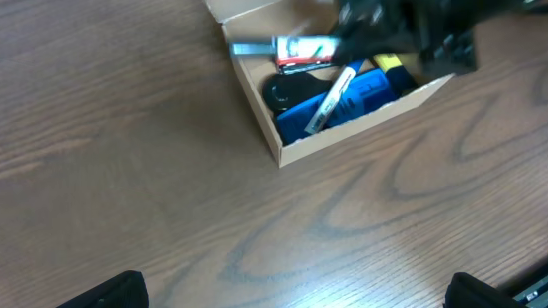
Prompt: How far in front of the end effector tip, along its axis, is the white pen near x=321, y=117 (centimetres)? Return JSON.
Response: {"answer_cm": 28.9}

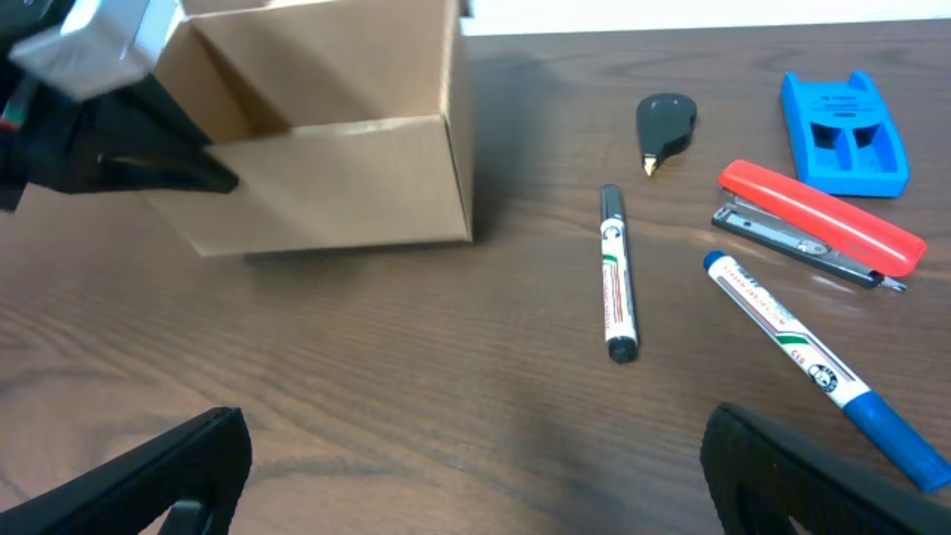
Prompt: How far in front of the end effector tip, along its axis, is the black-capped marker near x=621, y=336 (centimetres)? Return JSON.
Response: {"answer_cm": 13.8}

